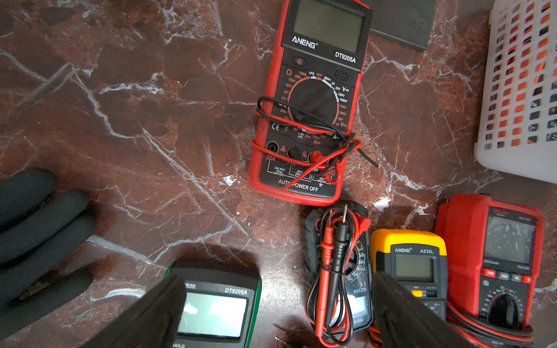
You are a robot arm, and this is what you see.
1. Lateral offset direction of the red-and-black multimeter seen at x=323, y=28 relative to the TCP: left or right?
The answer is right.
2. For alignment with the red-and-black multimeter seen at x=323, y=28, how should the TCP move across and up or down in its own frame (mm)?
Shift 42 mm right and 118 mm up.
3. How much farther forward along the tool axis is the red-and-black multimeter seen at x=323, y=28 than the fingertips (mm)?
Something like 150 mm.
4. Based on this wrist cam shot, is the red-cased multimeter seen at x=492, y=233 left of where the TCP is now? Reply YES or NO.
NO
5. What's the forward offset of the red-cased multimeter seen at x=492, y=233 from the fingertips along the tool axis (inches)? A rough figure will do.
Something like 3 in.
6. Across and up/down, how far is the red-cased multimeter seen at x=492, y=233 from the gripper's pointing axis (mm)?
It's 209 mm right and 47 mm down in the gripper's frame.
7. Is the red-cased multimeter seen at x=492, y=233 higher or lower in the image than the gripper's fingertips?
The red-cased multimeter seen at x=492, y=233 is higher in the image.
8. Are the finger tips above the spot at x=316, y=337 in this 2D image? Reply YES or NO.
YES.
